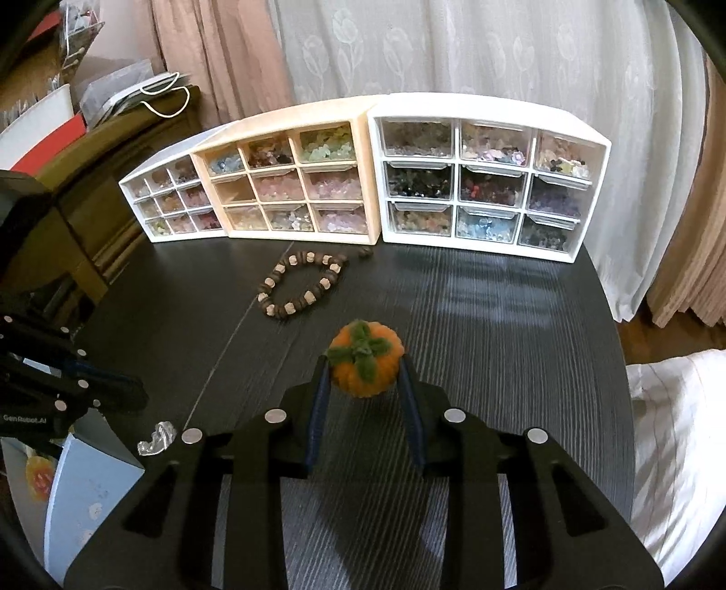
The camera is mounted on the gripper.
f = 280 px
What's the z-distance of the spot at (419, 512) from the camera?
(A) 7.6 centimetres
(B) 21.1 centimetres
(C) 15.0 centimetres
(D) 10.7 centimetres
D
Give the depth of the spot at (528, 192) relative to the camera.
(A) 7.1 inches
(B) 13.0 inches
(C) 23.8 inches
A
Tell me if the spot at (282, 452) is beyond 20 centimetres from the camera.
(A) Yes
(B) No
B
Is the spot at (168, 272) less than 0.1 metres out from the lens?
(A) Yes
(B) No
B
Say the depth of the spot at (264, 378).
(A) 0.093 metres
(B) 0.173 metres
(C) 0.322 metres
B
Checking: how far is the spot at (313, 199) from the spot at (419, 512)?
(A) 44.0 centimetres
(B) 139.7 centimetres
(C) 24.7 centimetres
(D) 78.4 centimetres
C
